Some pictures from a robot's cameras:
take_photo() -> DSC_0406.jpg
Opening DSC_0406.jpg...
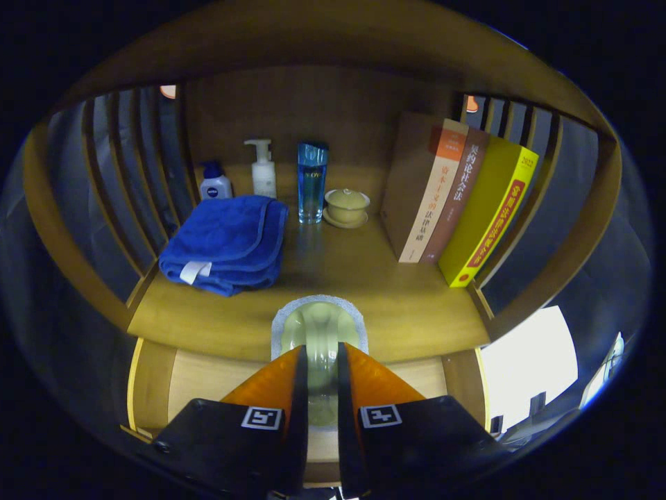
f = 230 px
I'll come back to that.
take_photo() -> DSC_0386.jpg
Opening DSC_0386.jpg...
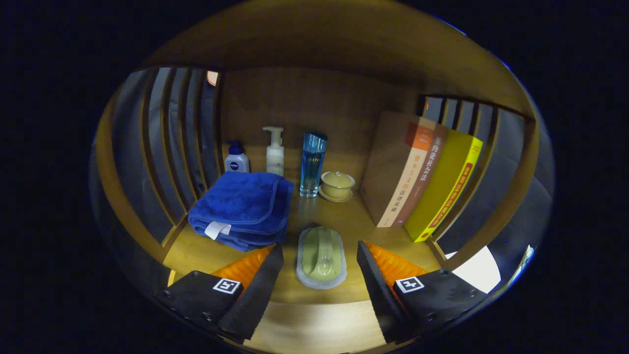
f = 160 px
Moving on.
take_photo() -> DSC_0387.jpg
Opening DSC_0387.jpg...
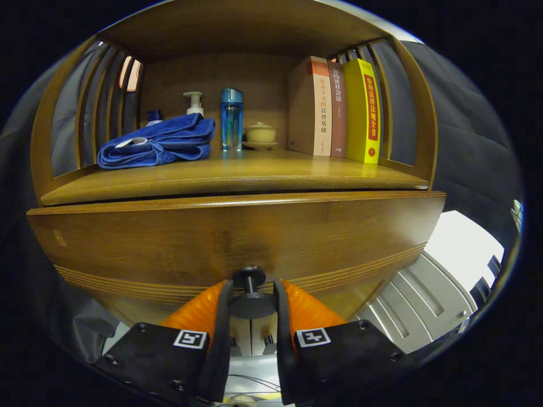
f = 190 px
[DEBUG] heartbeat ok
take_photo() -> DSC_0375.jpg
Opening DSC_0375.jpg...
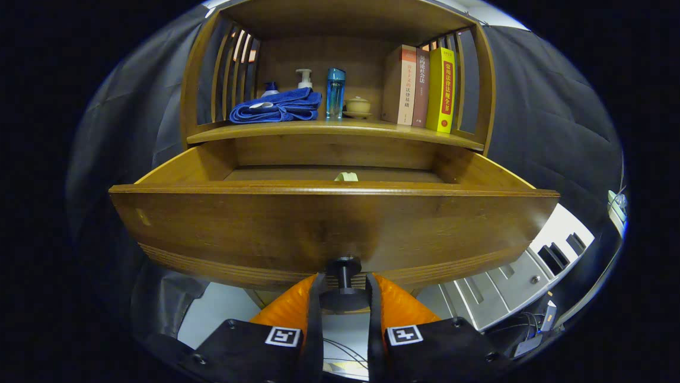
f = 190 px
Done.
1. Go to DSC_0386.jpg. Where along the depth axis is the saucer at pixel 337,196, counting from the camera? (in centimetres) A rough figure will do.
around 39 cm
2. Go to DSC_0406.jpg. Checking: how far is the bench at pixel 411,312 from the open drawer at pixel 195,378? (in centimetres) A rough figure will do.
around 38 cm
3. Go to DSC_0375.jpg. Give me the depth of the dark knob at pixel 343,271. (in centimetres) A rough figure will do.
around 13 cm
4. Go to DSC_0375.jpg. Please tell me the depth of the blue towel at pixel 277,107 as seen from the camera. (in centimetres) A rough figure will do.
around 34 cm
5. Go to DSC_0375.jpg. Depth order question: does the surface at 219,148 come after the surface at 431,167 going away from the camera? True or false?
false
